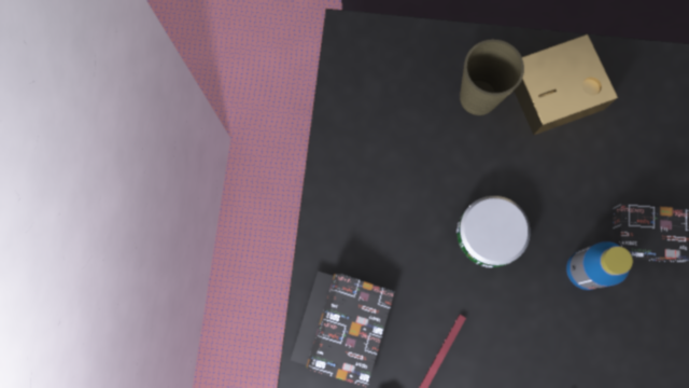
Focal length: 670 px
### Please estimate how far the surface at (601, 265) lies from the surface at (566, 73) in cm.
25

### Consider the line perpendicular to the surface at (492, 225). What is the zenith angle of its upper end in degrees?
0

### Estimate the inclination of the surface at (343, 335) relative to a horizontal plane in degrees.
18

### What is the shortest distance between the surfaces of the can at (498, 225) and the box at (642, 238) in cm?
11

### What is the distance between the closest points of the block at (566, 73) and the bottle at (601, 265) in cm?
16

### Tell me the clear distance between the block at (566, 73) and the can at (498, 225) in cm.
10

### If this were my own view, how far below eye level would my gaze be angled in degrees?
78

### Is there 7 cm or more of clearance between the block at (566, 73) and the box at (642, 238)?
yep

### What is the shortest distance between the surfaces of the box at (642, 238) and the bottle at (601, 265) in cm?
1

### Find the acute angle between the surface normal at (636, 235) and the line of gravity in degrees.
0

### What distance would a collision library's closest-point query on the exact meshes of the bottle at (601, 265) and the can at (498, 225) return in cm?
6

